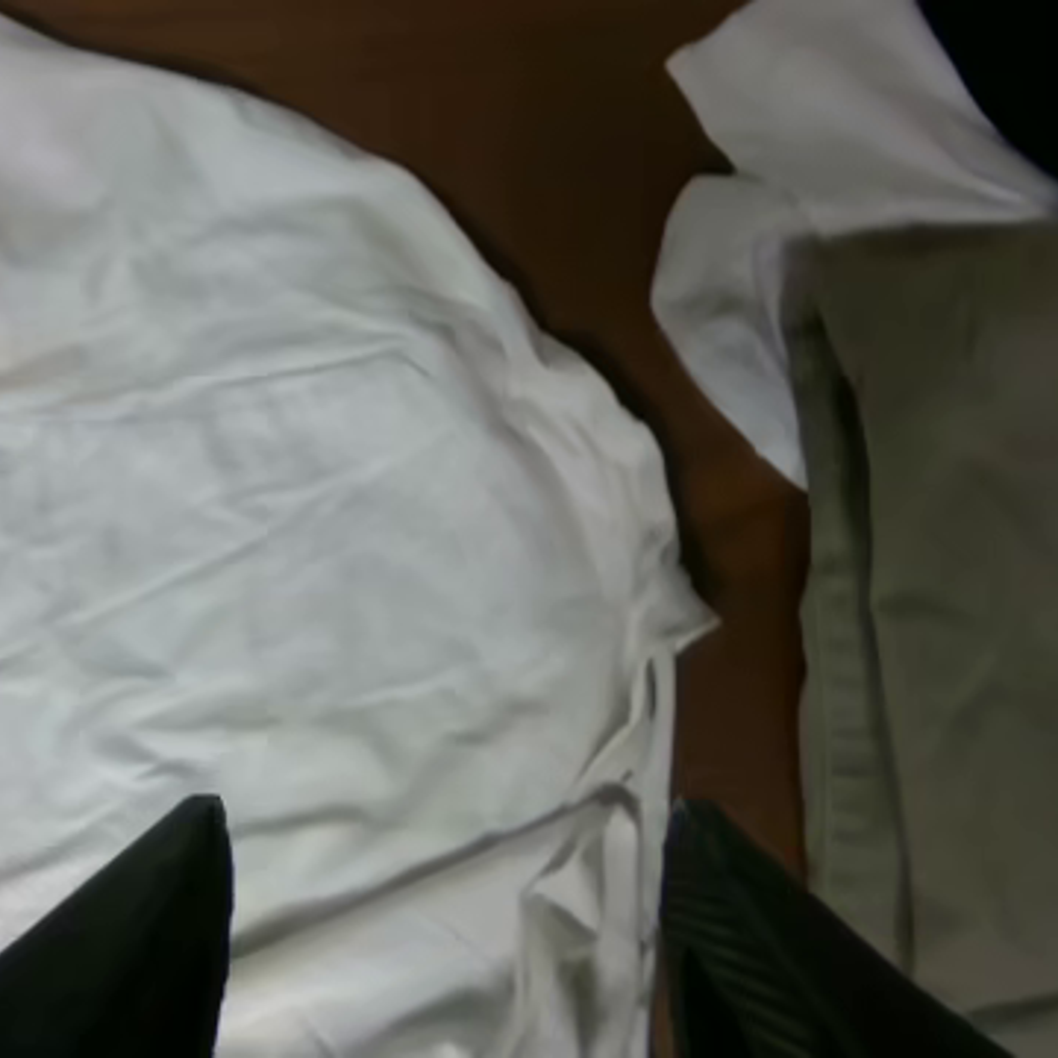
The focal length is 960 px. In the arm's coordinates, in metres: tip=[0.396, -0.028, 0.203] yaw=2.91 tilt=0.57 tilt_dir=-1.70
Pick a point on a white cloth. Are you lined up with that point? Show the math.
White cloth: at (830, 101)
Spot straight below the gripper: (492, 727)
Gap right in the image ~ 0.109 m
Gap up in the image ~ 0.199 m
Image right, in the arm's axes = (cos(yaw), sin(yaw)) = (cos(2.91), sin(2.91)) = (-0.973, 0.230)
Image up, in the arm's axes = (-sin(yaw), cos(yaw)) = (-0.230, -0.973)
Move = gap right * image right + gap up * image up = 0.109 * (-0.973, 0.230) + 0.199 * (-0.230, -0.973) = (-0.152, -0.169) m
Target = tip + move = (0.396, -0.028) + (-0.152, -0.169) = (0.244, -0.197) m
Length of the move = sqrt((-0.152)**2 + (-0.169)**2) = 0.227 m
Lined up (within 0.02 m)? 0.227 >= 0.02, so no
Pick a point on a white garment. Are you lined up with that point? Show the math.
White garment: at (145, 527)
Spot straight below the gripper: (492, 727)
Gap right in the image ~ -0.117 m
Gap up in the image ~ 0.065 m
Image right, in the arm's axes = (cos(yaw), sin(yaw)) = (cos(2.91), sin(2.91)) = (-0.973, 0.230)
Image up, in the arm's axes = (-sin(yaw), cos(yaw)) = (-0.230, -0.973)
Move = gap right * image right + gap up * image up = -0.117 * (-0.973, 0.230) + 0.065 * (-0.230, -0.973) = (0.099, -0.090) m
Target = tip + move = (0.396, -0.028) + (0.099, -0.090) = (0.495, -0.118) m
Length of the move = sqrt(0.099**2 + (-0.090)**2) = 0.134 m
Lined up (within 0.02 m)? 0.134 >= 0.02, so no
